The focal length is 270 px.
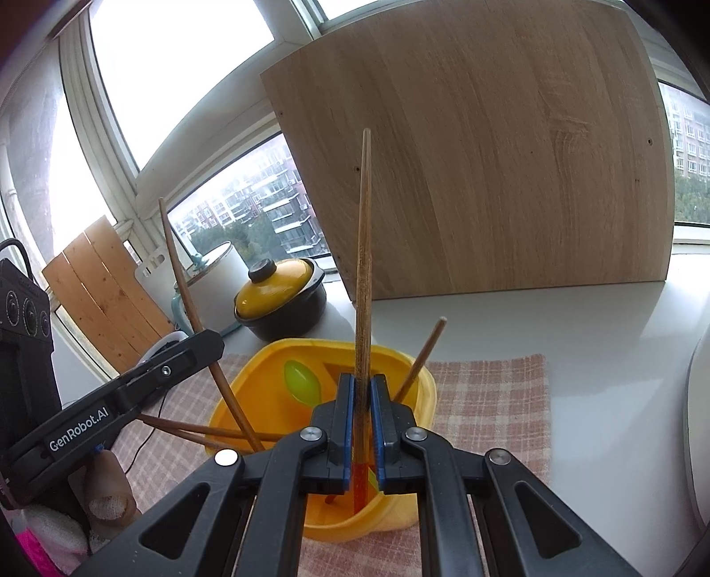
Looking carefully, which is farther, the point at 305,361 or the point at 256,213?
the point at 256,213

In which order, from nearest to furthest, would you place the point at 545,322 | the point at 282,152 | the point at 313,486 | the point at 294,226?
1. the point at 313,486
2. the point at 545,322
3. the point at 282,152
4. the point at 294,226

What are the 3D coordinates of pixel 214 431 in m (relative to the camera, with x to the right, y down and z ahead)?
(-0.100, 0.086, 0.158)

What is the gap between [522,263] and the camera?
1.034ft

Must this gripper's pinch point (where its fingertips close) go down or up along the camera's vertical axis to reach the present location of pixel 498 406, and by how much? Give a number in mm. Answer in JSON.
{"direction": "down", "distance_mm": 61}

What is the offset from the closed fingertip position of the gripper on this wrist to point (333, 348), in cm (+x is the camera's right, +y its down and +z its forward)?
(-1.8, -0.9, 5.6)

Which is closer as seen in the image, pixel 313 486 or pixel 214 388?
pixel 313 486

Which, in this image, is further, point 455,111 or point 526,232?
point 526,232

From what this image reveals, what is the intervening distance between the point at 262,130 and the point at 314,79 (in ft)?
0.529

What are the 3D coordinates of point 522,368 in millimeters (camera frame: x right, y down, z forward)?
(177, 64, 250)

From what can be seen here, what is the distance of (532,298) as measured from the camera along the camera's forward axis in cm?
31.8

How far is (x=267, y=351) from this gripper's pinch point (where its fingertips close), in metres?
0.106

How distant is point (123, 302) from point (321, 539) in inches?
32.49

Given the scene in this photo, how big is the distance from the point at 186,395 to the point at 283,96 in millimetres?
548

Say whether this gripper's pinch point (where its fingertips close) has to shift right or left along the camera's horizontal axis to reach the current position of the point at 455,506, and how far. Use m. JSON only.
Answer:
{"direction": "right", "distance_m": 0.022}

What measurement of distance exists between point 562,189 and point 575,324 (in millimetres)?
166

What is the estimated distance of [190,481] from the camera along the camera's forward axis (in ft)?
0.171

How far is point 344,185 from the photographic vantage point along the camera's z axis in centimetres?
34.9

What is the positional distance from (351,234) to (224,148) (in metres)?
0.311

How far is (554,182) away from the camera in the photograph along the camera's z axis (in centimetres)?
23.6

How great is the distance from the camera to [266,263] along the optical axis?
0.422 metres

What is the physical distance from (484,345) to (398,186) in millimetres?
224

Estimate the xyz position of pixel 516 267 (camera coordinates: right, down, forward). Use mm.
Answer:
(215, -55, 323)

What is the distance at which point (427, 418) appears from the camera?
12.1cm

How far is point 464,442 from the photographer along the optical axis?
222mm

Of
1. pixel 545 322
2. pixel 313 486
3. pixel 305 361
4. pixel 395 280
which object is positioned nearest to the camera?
pixel 313 486

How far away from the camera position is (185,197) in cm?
58.0
